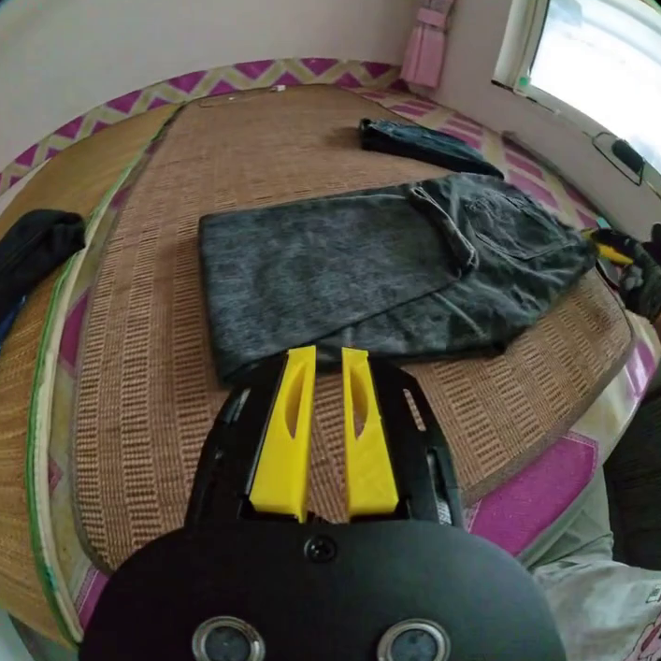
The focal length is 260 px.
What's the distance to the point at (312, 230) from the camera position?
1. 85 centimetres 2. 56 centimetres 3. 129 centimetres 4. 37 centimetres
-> 4. 37 centimetres
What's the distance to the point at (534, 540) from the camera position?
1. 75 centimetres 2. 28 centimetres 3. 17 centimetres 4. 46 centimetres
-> 3. 17 centimetres
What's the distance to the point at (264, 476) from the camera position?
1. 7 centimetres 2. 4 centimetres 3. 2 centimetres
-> 1. 7 centimetres
